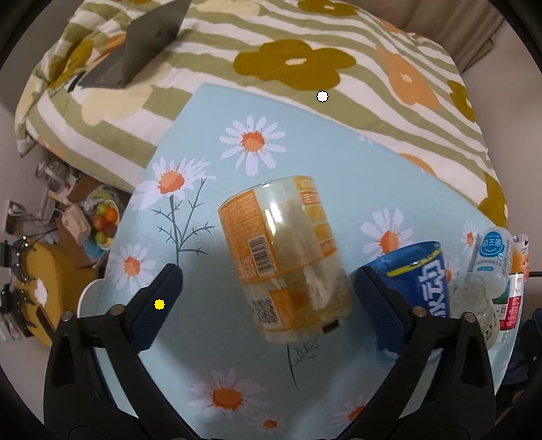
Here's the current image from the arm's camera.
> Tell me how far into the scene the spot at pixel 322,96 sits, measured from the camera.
15.4 in
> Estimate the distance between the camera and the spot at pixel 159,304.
3.2 in
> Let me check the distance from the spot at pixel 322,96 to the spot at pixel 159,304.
17.7 in
